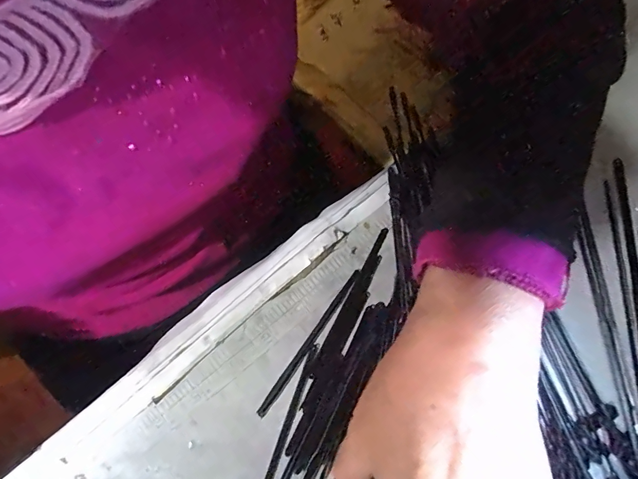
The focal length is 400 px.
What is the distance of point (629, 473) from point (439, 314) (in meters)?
0.178

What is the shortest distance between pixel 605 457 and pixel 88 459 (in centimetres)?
29.1

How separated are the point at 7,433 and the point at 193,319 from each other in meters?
0.467

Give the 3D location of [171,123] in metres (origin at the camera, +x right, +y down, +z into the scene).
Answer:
(-0.078, -0.061, 0.211)

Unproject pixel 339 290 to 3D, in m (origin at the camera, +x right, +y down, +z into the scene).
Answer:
(0.013, 0.031, 0.245)

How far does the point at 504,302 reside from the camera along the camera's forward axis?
0.497 feet

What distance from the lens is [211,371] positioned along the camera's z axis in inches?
9.11

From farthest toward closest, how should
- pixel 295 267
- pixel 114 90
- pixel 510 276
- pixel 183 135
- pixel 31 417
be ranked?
pixel 31 417
pixel 295 267
pixel 183 135
pixel 114 90
pixel 510 276

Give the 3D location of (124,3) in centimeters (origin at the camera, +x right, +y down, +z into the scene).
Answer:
(-7.7, -9.4, 15.8)

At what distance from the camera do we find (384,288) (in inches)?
9.66

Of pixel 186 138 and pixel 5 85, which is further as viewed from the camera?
pixel 186 138

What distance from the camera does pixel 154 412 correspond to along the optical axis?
0.738 feet

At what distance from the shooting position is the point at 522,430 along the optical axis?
0.509 ft

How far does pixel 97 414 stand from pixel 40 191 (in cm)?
12.6

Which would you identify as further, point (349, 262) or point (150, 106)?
point (349, 262)

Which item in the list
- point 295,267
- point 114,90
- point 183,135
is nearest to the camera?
point 114,90

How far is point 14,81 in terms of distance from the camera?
0.160 meters

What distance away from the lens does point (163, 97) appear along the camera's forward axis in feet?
0.657

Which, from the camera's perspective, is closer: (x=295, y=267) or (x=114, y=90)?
(x=114, y=90)

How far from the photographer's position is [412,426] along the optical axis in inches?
5.92

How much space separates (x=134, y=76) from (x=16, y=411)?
21.91 inches

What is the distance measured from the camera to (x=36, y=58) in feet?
0.517
